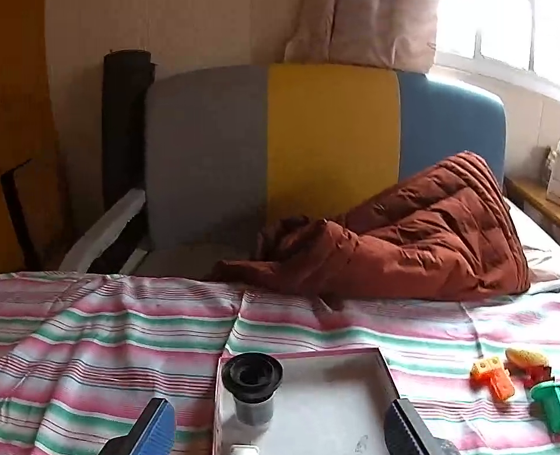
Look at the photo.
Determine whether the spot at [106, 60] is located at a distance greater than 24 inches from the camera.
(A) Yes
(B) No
(A)
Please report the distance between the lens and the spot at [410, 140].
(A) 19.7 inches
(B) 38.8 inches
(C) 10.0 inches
(B)
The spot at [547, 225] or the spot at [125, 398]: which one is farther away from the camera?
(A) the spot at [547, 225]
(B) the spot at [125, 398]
(A)
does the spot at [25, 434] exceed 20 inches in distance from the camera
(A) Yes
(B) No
(B)
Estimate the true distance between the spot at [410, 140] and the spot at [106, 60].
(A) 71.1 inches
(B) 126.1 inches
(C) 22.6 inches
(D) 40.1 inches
(D)
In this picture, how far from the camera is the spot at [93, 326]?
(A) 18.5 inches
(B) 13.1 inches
(A)
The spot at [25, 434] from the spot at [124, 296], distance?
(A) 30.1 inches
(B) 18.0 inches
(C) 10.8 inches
(C)
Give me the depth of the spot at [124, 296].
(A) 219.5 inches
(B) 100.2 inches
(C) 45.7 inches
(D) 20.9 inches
(D)
